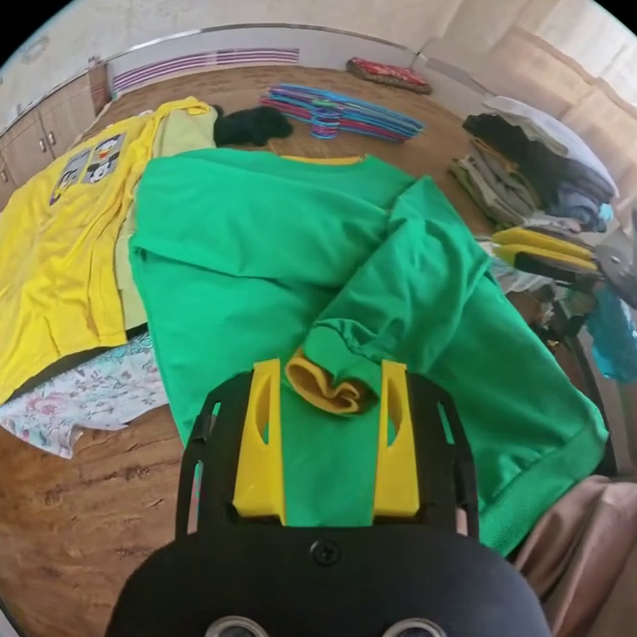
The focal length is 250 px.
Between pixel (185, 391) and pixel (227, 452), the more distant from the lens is pixel (185, 391).
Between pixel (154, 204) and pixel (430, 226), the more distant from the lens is pixel (430, 226).
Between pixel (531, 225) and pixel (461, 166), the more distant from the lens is pixel (461, 166).
